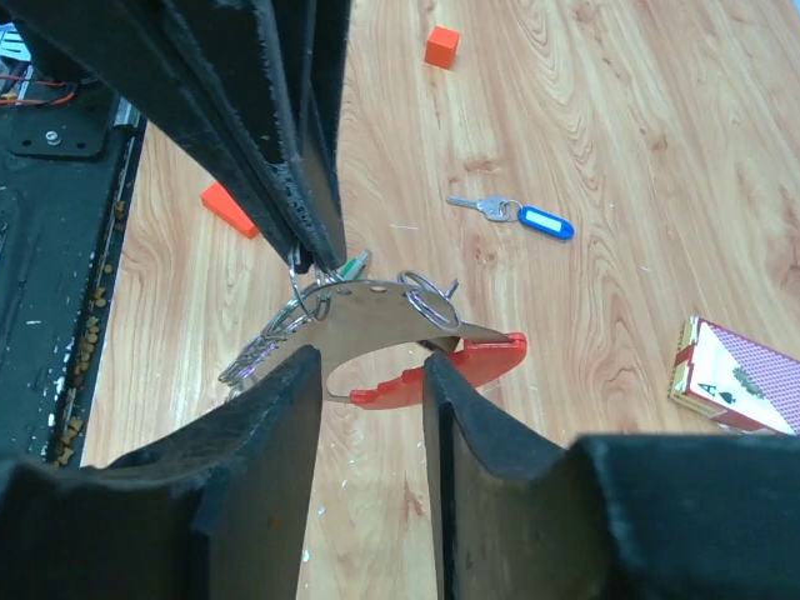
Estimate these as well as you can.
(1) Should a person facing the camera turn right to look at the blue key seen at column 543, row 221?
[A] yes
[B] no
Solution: [B] no
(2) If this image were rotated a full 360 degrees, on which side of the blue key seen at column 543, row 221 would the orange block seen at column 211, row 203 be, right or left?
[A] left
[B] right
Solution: [A] left
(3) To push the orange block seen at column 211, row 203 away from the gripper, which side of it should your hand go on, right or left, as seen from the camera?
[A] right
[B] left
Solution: [A] right
